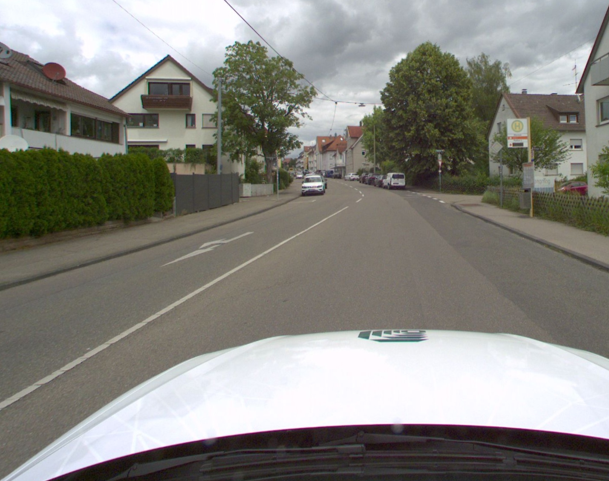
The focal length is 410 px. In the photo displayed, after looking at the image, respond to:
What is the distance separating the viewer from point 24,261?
405 inches

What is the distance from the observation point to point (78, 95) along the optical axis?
25.4 meters

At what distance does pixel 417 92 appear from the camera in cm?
4209

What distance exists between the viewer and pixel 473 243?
28.3ft

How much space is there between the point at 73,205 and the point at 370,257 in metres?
9.93

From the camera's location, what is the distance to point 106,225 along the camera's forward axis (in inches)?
600

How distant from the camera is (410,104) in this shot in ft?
130

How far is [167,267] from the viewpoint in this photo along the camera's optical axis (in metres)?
8.77

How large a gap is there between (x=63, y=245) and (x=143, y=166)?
5053mm

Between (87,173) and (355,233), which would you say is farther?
(87,173)

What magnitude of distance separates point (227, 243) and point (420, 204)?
1293cm

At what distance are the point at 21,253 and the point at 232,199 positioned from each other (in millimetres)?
15692

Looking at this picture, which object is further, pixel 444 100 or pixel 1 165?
pixel 444 100

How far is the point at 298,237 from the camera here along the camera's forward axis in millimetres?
11178

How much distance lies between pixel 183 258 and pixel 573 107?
50.7 m

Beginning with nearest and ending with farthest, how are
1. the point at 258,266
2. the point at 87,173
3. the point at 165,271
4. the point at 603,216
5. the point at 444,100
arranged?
1. the point at 258,266
2. the point at 165,271
3. the point at 603,216
4. the point at 87,173
5. the point at 444,100

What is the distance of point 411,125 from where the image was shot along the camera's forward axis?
40.6 metres

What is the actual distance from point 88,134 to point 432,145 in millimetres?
30609

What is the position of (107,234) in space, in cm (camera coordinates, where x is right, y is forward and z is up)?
(-586, 1435, 30)

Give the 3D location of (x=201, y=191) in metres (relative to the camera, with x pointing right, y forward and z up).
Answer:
(-4.95, 22.19, 2.56)

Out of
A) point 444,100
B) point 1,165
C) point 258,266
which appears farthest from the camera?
point 444,100

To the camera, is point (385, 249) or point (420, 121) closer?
point (385, 249)

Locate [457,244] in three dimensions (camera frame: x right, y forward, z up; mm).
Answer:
(3298, 8542, -129)
